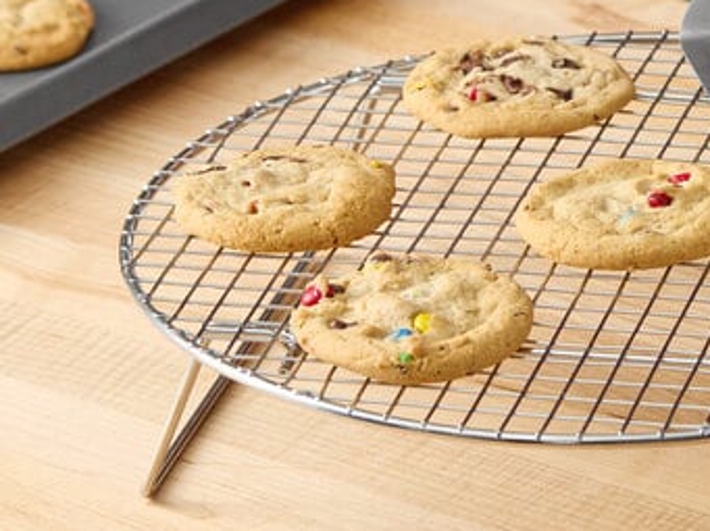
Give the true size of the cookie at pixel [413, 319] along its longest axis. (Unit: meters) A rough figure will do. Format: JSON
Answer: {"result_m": 0.07}
